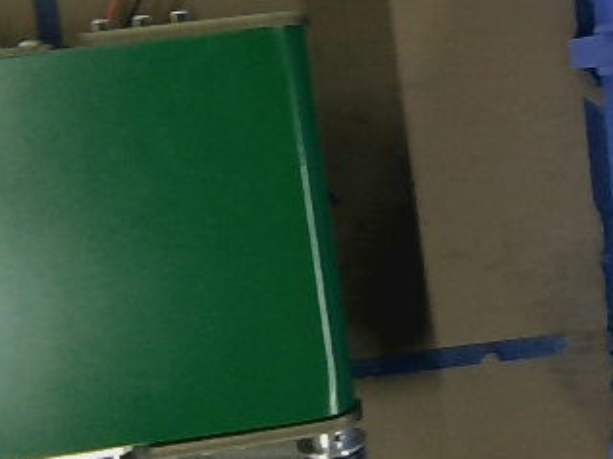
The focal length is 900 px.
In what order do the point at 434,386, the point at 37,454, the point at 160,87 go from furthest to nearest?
the point at 434,386 > the point at 37,454 > the point at 160,87

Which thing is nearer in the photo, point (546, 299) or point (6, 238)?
point (6, 238)

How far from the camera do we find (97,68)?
13.11 inches

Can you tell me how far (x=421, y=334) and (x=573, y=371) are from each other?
0.074 meters

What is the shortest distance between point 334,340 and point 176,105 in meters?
0.106

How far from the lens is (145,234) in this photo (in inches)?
13.50

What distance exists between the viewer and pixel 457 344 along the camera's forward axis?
0.417m

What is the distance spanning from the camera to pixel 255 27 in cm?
32.7

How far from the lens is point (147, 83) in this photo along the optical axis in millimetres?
333

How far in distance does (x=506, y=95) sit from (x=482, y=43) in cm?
2.6

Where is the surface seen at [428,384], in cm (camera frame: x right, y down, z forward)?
(5.7, 7.2, 42.1)

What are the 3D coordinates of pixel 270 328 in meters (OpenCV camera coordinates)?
(-0.013, 0.037, 0.346)

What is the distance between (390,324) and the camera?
1.366ft

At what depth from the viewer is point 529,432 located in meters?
0.422

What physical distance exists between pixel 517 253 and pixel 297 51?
14.9 cm

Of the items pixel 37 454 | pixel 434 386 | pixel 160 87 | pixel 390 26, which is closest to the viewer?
pixel 160 87

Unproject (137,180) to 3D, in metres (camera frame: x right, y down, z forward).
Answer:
(-0.061, -0.018, 0.340)

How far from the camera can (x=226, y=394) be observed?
0.350m

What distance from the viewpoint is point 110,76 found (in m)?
0.333

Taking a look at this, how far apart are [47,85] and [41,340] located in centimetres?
9.4

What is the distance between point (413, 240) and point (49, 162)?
16.1cm

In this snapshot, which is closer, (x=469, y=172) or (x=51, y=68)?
(x=51, y=68)

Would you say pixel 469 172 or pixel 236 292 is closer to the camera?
pixel 236 292
